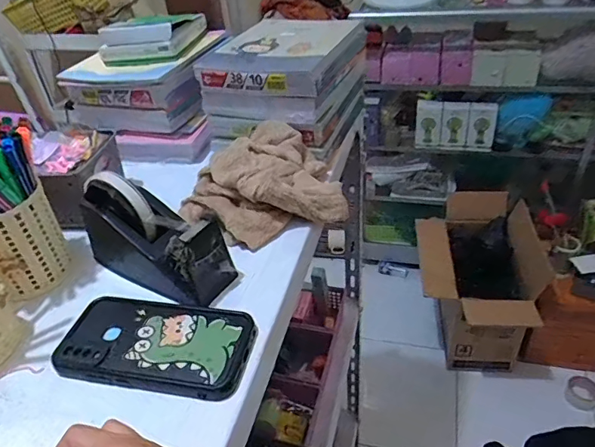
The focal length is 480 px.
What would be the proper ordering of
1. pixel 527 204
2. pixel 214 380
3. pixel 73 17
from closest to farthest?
pixel 214 380 → pixel 73 17 → pixel 527 204

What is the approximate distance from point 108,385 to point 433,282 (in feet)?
3.877

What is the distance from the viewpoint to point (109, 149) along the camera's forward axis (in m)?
0.576

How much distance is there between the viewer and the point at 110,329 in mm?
419

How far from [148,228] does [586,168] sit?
168.0 cm

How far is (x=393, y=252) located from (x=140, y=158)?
1.412 m

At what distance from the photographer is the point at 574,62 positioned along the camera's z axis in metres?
1.439

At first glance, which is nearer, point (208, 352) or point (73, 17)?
point (208, 352)

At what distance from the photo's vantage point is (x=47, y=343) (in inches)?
16.89

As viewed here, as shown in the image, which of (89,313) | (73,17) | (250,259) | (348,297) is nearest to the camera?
(89,313)

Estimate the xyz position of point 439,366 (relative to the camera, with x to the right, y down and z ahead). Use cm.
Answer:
(50.6, 51.2, 170.0)

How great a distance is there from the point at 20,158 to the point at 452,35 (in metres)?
1.428

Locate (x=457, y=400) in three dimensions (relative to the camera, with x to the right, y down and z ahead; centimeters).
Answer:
(55.2, 60.9, 163.4)

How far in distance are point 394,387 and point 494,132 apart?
0.974m

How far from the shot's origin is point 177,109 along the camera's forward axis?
2.036 feet

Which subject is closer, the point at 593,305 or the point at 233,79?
the point at 233,79

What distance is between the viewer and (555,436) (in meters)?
0.330

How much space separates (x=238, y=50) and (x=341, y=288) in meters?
0.570

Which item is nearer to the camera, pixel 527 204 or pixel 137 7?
pixel 137 7

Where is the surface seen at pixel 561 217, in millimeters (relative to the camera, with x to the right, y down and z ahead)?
(837, -18, 1507)

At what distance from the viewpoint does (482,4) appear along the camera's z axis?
1457 mm

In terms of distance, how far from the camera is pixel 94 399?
14.88 inches

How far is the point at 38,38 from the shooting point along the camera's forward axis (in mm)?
1420
